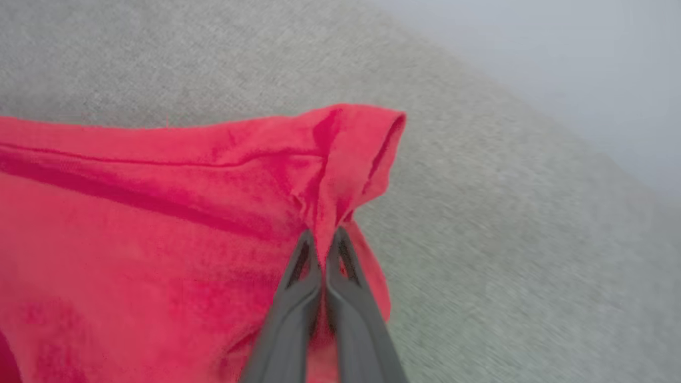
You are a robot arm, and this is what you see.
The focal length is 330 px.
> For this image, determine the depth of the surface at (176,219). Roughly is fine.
6 in.
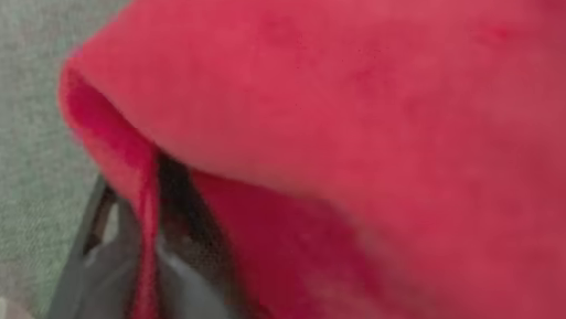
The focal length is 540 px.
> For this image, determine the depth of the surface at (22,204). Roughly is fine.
5 in.
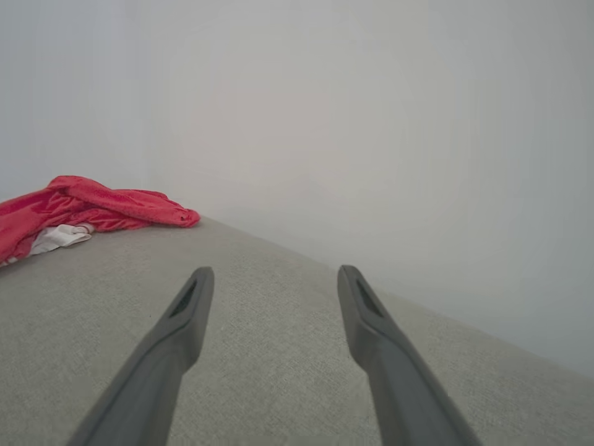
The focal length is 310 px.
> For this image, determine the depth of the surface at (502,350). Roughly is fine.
12 in.
